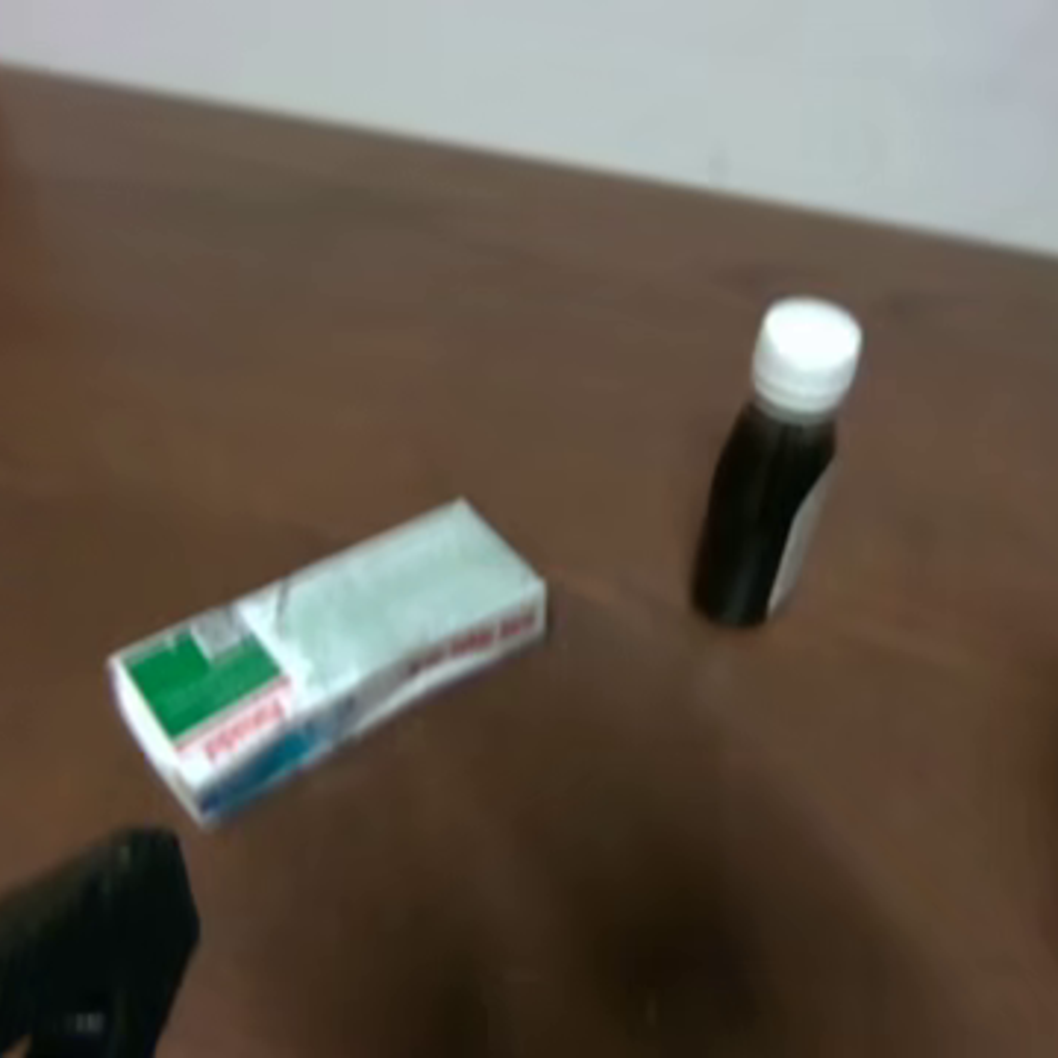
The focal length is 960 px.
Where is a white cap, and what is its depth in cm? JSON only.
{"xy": [806, 354], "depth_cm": 26.7}
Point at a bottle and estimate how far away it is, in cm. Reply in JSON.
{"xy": [780, 451], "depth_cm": 28.6}
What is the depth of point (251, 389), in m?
0.412
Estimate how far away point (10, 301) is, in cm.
44.5
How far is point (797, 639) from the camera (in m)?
0.340
